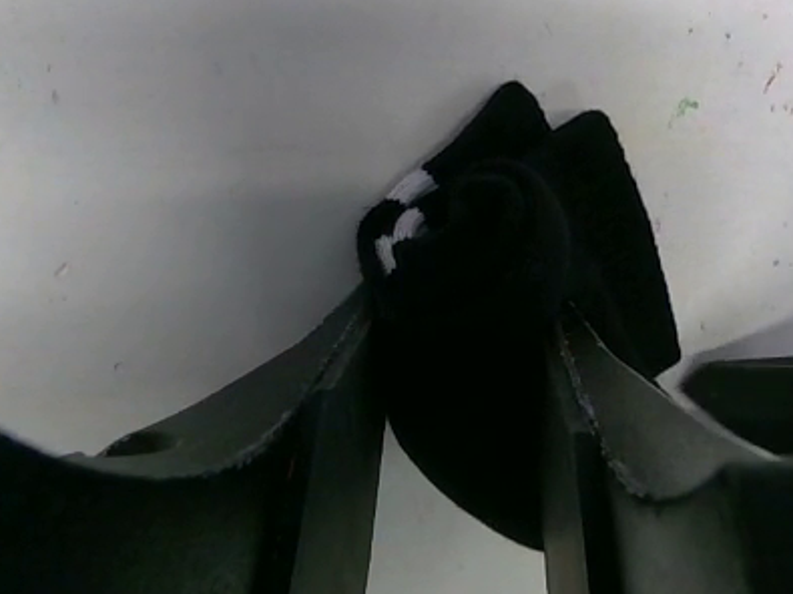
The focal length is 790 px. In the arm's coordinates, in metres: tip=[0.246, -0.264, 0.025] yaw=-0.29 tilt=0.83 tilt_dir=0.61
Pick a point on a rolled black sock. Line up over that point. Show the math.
Rolled black sock: at (500, 306)
Going straight down, the gripper lands at: (465, 303)
Error right in the image ≈ -0.005 m, ignoring height (the point only appears right of the landing spot because of the viewpoint)
Error up in the image ≈ 0.007 m
Image right, in the arm's axes = (cos(yaw), sin(yaw)) = (cos(-0.29), sin(-0.29)) = (0.958, -0.286)
Image up, in the arm's axes = (-sin(yaw), cos(yaw)) = (0.286, 0.958)
Move = error right × image right + error up × image up = -0.005 × (0.958, -0.286) + 0.007 × (0.286, 0.958) = (-0.003, 0.008) m
New position = tip + move = (0.246, -0.264) + (-0.003, 0.008) = (0.243, -0.256) m
Distance to move = √((-0.003)² + 0.008²) = 0.009 m
Lined up to begin with (within 0.02 m)? 0.009 < 0.02, so yes
